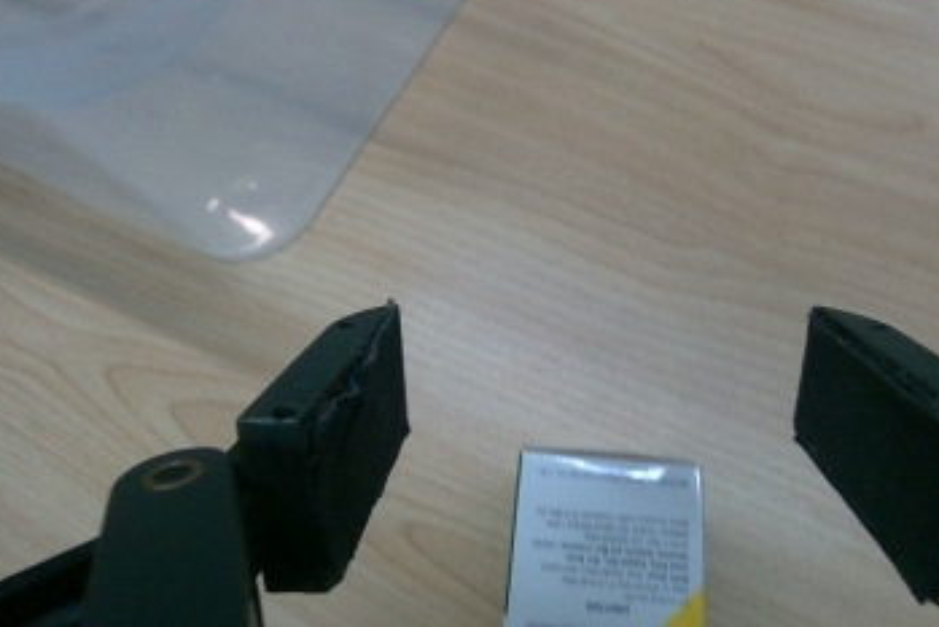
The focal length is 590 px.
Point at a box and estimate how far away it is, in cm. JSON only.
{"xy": [606, 536], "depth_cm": 13.6}
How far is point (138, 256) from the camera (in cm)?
21.3
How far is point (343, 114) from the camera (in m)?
0.238
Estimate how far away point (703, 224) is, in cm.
21.9
